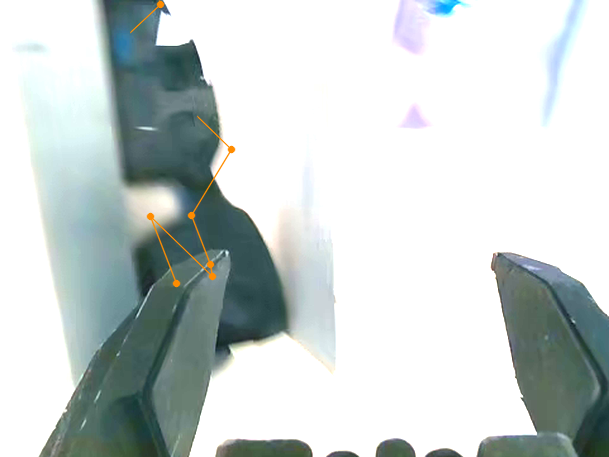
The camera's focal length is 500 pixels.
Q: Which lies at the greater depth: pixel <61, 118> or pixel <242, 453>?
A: Seen from the camera, of pixel <61, 118> and pixel <242, 453> the further one is pixel <61, 118>.
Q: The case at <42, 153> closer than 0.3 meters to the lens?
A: yes
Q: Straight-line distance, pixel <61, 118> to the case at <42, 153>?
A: The actual distance between pixel <61, 118> and the case at <42, 153> is close to 0.014 meters.
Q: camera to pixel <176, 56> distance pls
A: In camera coordinates, pixel <176, 56> has a depth of 0.150 meters.
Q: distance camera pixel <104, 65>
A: The estimated depth of pixel <104, 65> from the camera is 0.134 meters.
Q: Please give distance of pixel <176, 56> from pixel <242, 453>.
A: The straight-line distance between pixel <176, 56> and pixel <242, 453> is 0.123 meters.
